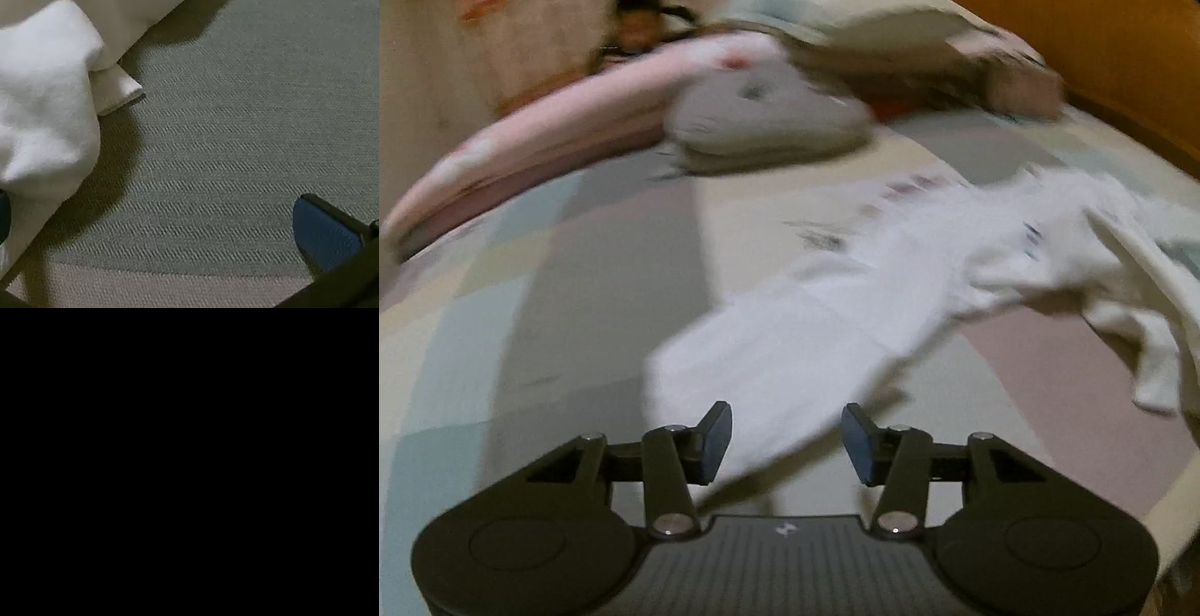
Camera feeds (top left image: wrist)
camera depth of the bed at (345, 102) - 7.3 inches
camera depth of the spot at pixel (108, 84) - 7.5 inches
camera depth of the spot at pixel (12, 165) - 5.5 inches
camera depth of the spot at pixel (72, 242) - 6.4 inches
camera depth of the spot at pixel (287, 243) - 6.2 inches
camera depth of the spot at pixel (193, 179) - 6.8 inches
